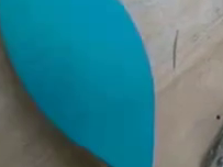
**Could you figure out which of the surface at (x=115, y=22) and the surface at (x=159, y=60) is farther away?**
The surface at (x=159, y=60)

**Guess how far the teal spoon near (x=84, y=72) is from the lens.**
Approx. 9.0 cm

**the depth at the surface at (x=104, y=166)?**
Approx. 10.6 cm

